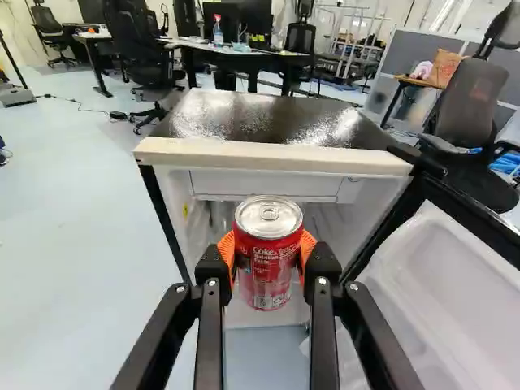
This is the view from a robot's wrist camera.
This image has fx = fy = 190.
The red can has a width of 47 millimeters.
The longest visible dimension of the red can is 97 millimeters.
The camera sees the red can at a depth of 147 millimeters.
